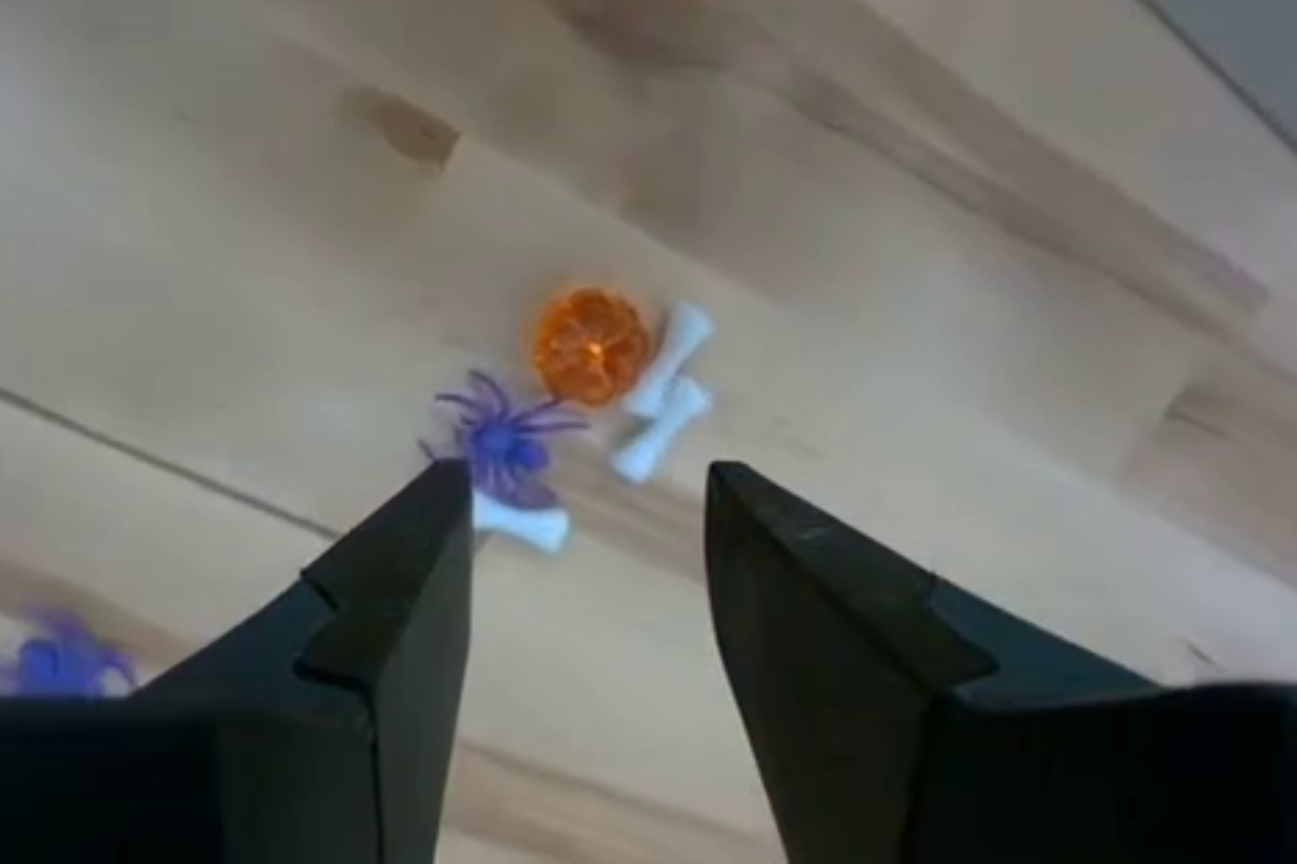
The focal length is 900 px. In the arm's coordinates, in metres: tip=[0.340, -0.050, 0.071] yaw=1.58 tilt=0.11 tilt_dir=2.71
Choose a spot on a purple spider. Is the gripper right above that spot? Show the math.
Purple spider: pixel (504, 443)
Where the gripper would land: (554, 350)
Gap right in the image ~ -0.010 m
Gap up in the image ~ -0.019 m
Image right, in the arm's axes = (cos(yaw), sin(yaw)) = (cos(1.58), sin(1.58)) = (-0.009, 1.000)
Image up, in the arm's axes = (-sin(yaw), cos(yaw)) = (-1.000, -0.009)
Move = gap right * image right + gap up * image up = -0.010 * (-0.009, 1.000) + (-0.019) * (-1.000, -0.009) = (0.019, -0.010) m
Target = tip + move = (0.340, -0.050) + (0.019, -0.010) = (0.359, -0.060) m
Distance to move = sqrt(0.019**2 + (-0.010)**2) = 0.021 m
Lined up (within 0.02 m)? 0.021 >= 0.02, so no
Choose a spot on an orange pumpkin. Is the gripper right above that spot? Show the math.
Orange pumpkin: pixel (592, 343)
Where the gripper would land: (554, 350)
Gap right in the image ~ 0.008 m
Gap up in the image ~ 0.002 m
Image right, in the arm's axes = (cos(yaw), sin(yaw)) = (cos(1.58), sin(1.58)) = (-0.009, 1.000)
Image up, in the arm's axes = (-sin(yaw), cos(yaw)) = (-1.000, -0.009)
Move = gap right * image right + gap up * image up = 0.008 * (-0.009, 1.000) + 0.002 * (-1.000, -0.009) = (-0.002, 0.008) m
Target = tip + move = (0.340, -0.050) + (-0.002, 0.008) = (0.338, -0.042) m
Distance to move = sqrt((-0.002)**2 + 0.008**2) = 0.008 m
Lined up (within 0.02 m)? 0.008 < 0.02, so yes
